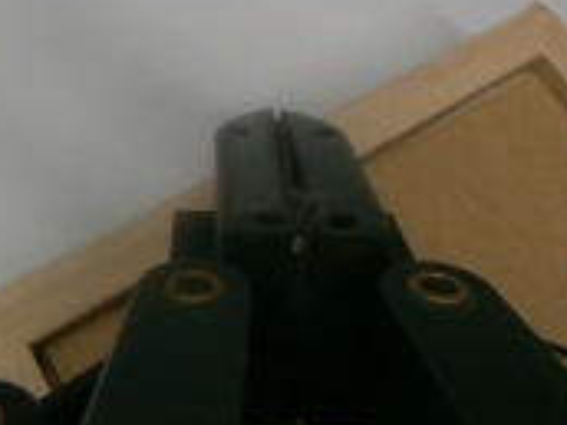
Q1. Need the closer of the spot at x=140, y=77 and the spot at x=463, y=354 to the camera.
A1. The nearer one is the spot at x=463, y=354.

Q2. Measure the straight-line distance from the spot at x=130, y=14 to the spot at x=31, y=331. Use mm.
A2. About 77 millimetres.

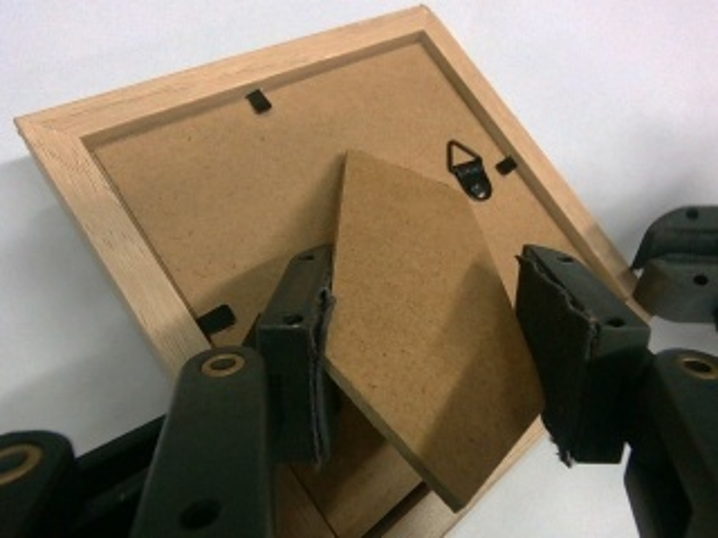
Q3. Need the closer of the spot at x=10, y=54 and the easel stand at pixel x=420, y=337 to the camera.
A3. The nearer one is the easel stand at pixel x=420, y=337.

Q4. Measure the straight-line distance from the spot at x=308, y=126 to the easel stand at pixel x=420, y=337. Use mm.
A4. About 72 millimetres.

